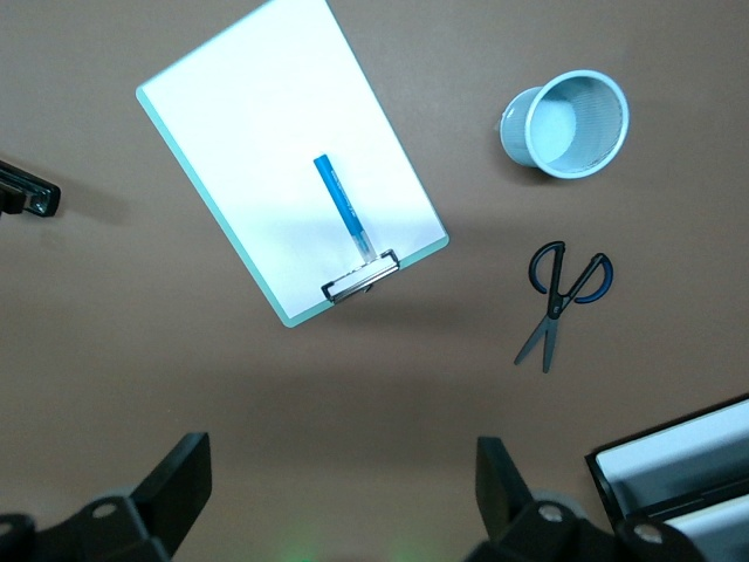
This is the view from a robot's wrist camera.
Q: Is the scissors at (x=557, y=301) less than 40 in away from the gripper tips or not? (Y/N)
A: Y
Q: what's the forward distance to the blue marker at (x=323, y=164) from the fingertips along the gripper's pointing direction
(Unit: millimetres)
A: Roughly 338 mm.
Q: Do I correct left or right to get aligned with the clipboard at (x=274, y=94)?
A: Left, as far as I can tell.
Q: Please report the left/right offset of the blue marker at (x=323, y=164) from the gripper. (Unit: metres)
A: Around 0.043 m to the left.
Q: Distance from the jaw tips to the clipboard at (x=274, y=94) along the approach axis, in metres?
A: Around 0.341 m forward.
